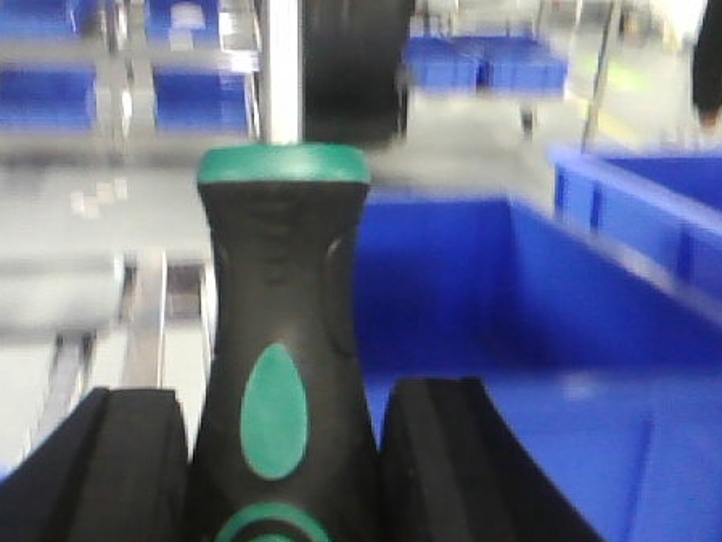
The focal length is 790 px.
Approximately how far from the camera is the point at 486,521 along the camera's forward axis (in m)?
0.088

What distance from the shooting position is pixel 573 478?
493 millimetres

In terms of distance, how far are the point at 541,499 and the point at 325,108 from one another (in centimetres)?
297.3

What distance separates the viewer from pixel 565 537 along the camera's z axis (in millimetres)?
86

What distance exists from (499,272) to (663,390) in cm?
44.2

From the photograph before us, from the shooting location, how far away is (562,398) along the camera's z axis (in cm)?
45.2

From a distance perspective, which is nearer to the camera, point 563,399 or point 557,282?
point 563,399

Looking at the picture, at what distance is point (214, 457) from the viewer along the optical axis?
0.354ft

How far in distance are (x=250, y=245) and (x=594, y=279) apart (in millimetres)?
645

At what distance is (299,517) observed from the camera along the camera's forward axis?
10.5 cm

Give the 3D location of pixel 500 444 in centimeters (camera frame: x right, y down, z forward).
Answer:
(1.7, 2.2, 10.3)

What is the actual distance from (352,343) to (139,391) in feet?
0.105

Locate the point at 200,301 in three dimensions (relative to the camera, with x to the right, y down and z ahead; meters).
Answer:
(-0.211, 0.041, 1.030)

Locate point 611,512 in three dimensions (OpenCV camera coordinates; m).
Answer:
(0.152, 0.147, 0.510)

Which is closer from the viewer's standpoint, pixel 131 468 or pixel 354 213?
pixel 131 468

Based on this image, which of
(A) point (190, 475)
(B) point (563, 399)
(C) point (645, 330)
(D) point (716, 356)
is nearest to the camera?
(A) point (190, 475)

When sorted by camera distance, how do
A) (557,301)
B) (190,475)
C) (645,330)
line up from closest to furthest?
(190,475) < (645,330) < (557,301)

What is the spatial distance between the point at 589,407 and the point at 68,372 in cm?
55.1

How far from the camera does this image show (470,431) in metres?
0.103

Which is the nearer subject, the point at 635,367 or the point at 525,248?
the point at 635,367

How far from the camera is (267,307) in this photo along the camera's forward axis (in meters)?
0.114

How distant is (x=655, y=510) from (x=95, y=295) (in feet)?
2.294

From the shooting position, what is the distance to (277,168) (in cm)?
11.5
